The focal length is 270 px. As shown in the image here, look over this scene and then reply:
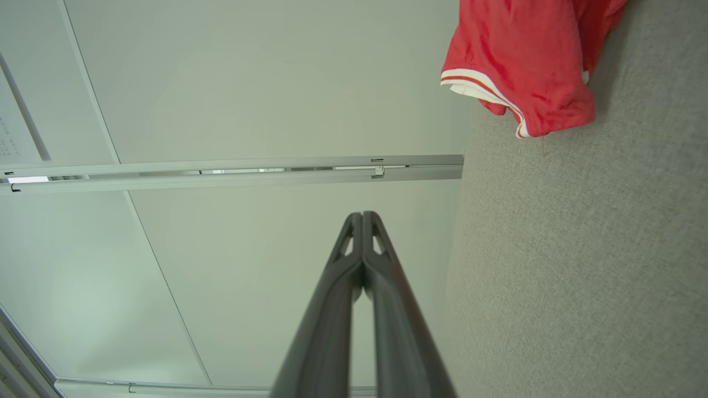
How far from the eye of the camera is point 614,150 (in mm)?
149

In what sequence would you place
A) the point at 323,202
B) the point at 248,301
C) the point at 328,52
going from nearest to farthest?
the point at 328,52 < the point at 323,202 < the point at 248,301

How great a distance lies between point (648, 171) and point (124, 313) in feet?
3.187

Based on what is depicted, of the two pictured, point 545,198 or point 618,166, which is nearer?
point 618,166

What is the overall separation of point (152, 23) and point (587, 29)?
1.919 feet

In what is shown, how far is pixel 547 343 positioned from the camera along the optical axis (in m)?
0.208

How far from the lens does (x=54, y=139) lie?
1.671ft

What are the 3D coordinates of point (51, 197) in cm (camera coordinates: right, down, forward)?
(-65.1, 0.1, 55.5)

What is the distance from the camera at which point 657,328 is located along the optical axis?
13.0 centimetres

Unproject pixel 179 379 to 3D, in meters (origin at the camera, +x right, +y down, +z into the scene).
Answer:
(-0.521, 0.545, 0.789)

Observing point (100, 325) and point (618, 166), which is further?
point (100, 325)

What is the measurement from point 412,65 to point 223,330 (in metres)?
0.767

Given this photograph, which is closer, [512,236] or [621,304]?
[621,304]

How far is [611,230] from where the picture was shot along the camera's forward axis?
0.153 meters

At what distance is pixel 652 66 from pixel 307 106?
442mm

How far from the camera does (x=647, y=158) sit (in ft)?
0.433

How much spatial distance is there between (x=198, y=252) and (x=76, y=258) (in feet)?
0.996

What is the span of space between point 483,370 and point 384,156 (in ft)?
1.225

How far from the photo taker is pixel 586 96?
154 mm

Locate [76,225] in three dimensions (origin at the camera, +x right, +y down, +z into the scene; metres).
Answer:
(-0.617, 0.063, 0.580)

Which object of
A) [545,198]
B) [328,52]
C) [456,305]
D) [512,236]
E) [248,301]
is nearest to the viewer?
[545,198]

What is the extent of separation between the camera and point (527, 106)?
0.177 m

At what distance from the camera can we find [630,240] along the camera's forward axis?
0.143m
